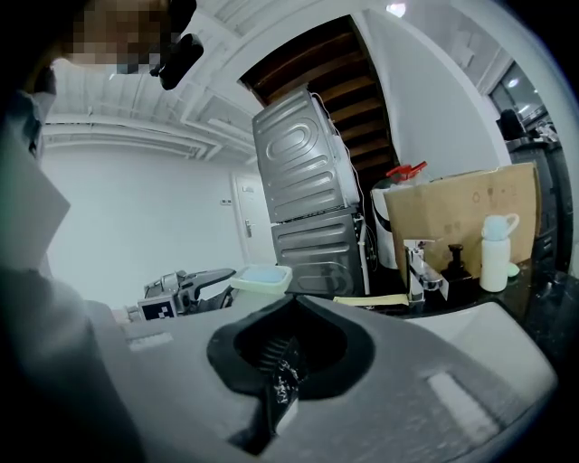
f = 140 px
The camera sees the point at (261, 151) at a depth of 867 mm.
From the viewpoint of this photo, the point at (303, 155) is 723 mm away.
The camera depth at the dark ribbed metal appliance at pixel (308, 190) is 738 mm.
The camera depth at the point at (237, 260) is 2360 mm.
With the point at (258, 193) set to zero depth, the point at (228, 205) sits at -714 mm.
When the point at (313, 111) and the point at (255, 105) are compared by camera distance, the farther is the point at (255, 105).
